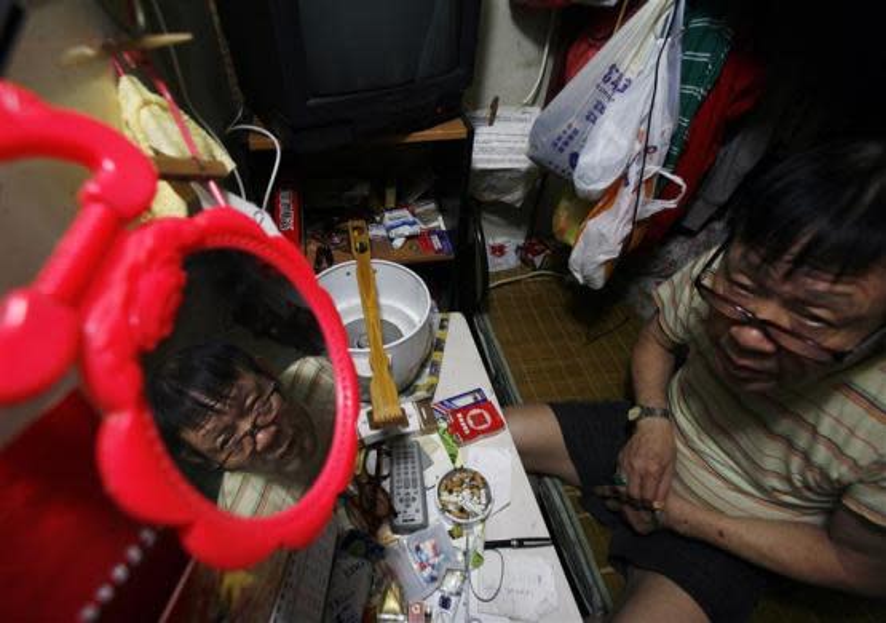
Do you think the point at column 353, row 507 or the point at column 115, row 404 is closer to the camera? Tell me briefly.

The point at column 115, row 404 is closer.

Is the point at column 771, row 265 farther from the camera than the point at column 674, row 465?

No.

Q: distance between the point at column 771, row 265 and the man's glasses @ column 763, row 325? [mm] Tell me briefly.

Roughly 53 millimeters.

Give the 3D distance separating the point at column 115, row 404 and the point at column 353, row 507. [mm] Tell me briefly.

Roughly 337 millimeters.

